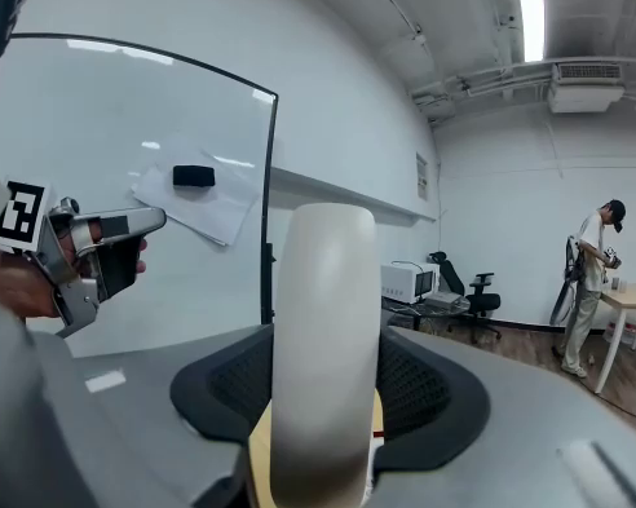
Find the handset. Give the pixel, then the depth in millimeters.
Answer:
[322,350], 81 millimeters

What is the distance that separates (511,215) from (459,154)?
116.7 centimetres

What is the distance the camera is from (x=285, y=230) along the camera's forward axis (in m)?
1.057

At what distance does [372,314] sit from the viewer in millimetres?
89

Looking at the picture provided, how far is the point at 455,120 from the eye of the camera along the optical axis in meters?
2.220

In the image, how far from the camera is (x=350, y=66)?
1.153m

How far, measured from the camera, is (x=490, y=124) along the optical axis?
1844mm

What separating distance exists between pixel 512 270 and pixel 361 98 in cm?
271.9

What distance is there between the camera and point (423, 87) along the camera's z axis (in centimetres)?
176.0

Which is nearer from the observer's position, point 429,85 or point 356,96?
point 356,96

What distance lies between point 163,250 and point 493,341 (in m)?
2.972

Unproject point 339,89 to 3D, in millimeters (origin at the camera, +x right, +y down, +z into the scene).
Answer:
(130, -1126, 1079)

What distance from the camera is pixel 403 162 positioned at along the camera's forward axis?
1.723m

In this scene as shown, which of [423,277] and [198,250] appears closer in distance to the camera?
[198,250]

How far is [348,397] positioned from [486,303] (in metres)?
2.739

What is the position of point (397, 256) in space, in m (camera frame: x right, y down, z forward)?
(0.844, 0.036, 1.986)

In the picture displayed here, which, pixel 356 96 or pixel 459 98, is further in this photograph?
pixel 459 98

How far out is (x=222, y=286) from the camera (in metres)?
0.573
